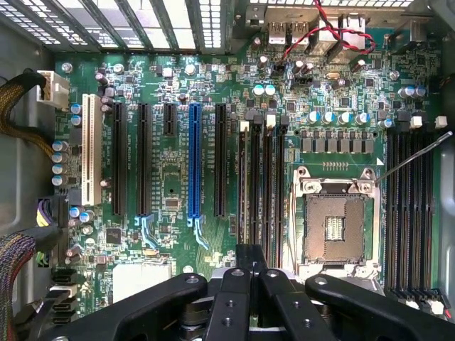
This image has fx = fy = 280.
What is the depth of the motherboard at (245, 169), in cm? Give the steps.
Actual size ≈ 30.8 cm
Endpoints: (54, 184), (432, 155)
Size in pixels = sqrt((432 - 54)^2 + (184 - 155)^2) = 379 px
Depth = focal length * actual size / size in pixels = 280 * 30.8 / 379 = 22.8 cm
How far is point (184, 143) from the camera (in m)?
0.230
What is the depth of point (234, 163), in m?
0.230
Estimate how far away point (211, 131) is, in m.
0.231
